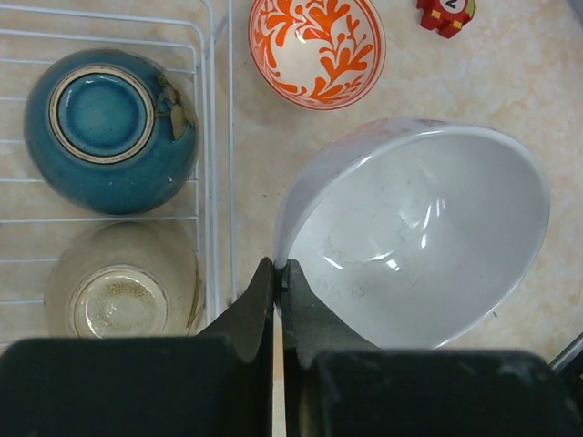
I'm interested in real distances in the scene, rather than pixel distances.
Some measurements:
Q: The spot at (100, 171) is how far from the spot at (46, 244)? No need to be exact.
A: 0.12 meters
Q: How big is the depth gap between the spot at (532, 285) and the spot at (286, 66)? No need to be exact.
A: 0.08 meters
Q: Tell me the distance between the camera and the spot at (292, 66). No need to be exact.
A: 0.35 meters
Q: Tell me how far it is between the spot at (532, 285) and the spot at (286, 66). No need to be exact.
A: 0.34 meters
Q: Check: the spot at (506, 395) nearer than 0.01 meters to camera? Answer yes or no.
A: no
